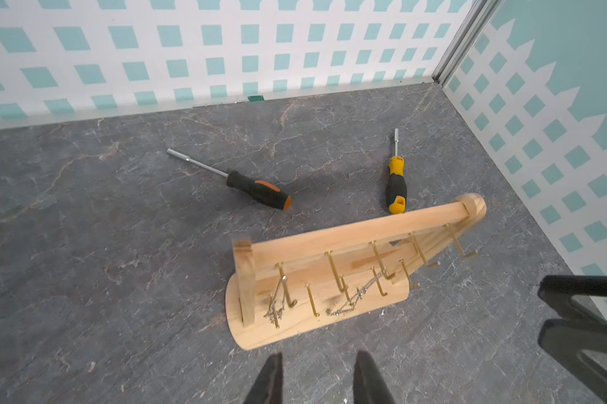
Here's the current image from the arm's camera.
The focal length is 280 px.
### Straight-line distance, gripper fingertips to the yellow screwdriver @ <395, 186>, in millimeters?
Looks like 412 millimeters.

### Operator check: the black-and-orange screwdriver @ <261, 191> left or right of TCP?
Left, judging by the image.

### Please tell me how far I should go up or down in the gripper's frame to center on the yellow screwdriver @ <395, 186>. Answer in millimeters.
In gripper coordinates, the vertical correction needed to align with the yellow screwdriver @ <395, 186> is 84 millimeters down.

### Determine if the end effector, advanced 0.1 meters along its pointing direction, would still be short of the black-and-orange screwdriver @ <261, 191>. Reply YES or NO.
YES

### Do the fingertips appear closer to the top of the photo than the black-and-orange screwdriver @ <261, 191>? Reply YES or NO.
NO.

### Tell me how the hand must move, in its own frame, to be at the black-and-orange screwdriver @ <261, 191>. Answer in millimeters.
You'd move 79 millimeters to the left, 65 millimeters down and 313 millimeters forward.

